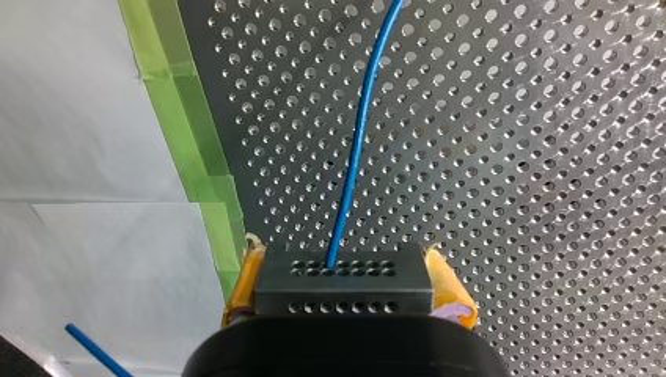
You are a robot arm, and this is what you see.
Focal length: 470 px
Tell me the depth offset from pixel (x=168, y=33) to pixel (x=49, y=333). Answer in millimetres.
225 mm

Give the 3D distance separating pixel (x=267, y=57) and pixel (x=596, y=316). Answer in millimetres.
380 mm

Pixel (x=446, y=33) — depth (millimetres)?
351 mm

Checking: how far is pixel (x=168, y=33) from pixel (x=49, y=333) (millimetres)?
444 mm

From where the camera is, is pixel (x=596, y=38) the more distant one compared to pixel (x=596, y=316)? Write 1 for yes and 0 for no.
0

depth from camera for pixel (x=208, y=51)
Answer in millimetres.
385 mm

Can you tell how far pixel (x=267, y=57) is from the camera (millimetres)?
379 mm

